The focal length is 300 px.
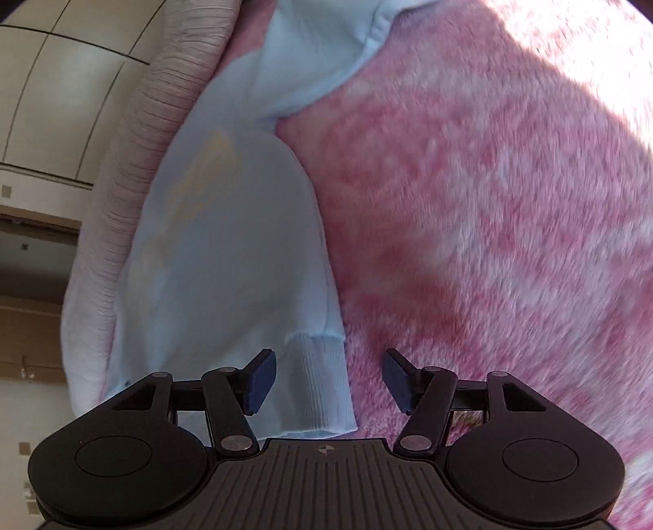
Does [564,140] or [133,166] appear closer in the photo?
[564,140]

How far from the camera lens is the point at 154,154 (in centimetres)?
47.1

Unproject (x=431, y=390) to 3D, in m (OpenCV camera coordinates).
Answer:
(0.032, 0.032, 0.082)

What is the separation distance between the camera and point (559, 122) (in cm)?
10.0

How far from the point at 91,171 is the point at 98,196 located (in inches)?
59.48

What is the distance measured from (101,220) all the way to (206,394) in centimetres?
61.9

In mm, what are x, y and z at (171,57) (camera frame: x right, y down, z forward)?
(-263, -396, 382)

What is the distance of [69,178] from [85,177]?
0.111 meters

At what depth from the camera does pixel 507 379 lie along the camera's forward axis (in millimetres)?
82

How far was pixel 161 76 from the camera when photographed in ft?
1.296

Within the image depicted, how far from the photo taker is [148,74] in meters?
0.385

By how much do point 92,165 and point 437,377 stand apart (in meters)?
2.154

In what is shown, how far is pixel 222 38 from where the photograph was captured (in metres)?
0.350

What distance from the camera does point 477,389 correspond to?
8.3 cm

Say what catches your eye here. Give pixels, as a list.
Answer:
- pink blanket [489, 203]
- sweatshirt [229, 244]

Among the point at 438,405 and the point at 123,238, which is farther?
the point at 123,238

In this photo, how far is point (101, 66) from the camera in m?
1.051
